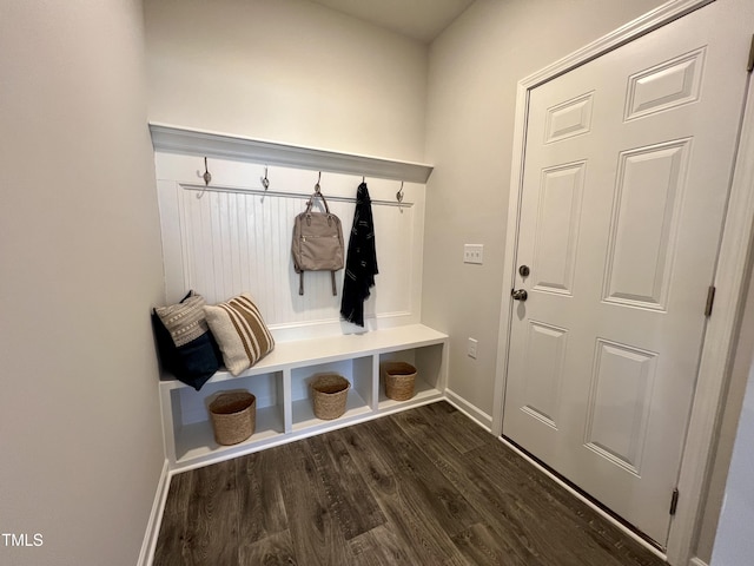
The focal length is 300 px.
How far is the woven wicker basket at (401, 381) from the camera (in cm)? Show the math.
Edges: (399, 361), (399, 401)
True span: about 29.1 cm
Apparent span = 401 - 361 = 40 px
Distance = focal length * true span / apparent span = 300 * 29.1 / 40 = 218.2 cm
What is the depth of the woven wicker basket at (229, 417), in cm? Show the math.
Edges: (232, 390), (232, 445)
True span: about 30.8 cm
Apparent span = 445 - 390 = 55 px
Distance = focal length * true span / apparent span = 300 * 30.8 / 55 = 168.0 cm
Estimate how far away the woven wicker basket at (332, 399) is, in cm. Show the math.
Edges: (329, 373), (329, 420)
True span: about 30.4 cm
Apparent span = 420 - 373 = 47 px
Distance = focal length * true span / apparent span = 300 * 30.4 / 47 = 194.0 cm
